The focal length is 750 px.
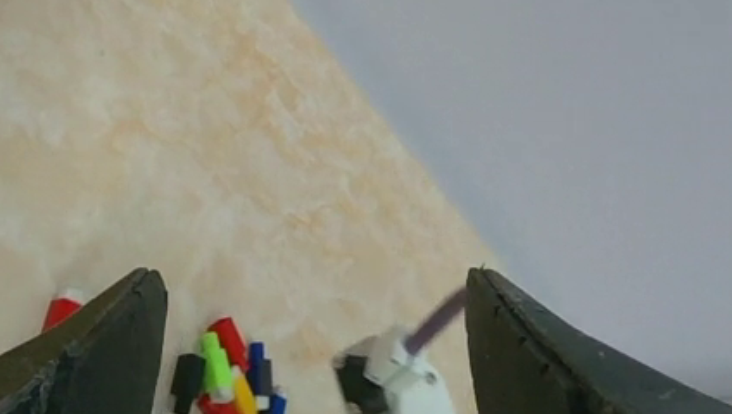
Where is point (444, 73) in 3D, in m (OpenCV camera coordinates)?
(0.066, -0.116, 0.647)

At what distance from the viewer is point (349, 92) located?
0.650 m

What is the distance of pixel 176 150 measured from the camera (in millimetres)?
463

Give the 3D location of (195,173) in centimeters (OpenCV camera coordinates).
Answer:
(-11.0, -2.2, 47.2)

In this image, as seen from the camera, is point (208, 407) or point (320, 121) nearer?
point (208, 407)

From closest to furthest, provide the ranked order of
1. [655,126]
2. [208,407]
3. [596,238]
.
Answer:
1. [208,407]
2. [655,126]
3. [596,238]

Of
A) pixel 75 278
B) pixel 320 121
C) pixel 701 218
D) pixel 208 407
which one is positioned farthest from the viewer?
pixel 701 218

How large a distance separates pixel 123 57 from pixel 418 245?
0.332 meters

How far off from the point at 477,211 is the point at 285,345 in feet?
1.081

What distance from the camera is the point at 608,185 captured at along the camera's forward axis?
708 millimetres

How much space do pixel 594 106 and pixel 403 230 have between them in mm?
193

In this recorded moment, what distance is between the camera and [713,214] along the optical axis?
0.710m

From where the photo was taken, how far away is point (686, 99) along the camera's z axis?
617mm

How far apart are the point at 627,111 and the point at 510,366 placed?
1.860ft

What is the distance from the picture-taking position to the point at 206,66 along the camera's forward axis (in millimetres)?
506

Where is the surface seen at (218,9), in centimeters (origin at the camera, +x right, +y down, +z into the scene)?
(-10.8, -14.3, 53.0)

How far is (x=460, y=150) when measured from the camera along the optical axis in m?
0.713

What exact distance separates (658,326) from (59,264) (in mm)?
695

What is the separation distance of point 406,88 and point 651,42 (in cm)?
20.3

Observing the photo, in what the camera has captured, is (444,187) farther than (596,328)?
No

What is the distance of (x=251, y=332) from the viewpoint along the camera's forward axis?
47.6cm

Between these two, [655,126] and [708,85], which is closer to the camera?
[708,85]

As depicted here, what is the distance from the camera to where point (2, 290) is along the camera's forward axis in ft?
1.130
